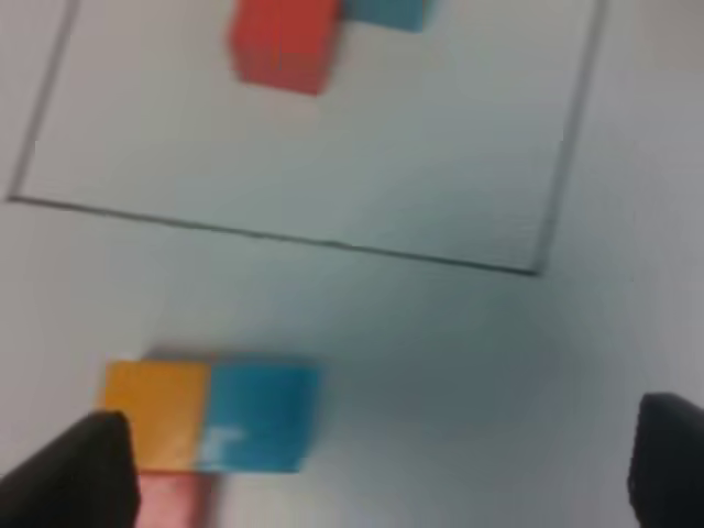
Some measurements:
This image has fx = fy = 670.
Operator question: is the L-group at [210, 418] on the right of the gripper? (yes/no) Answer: No
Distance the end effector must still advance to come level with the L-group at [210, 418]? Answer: Around 11.4 cm to go.
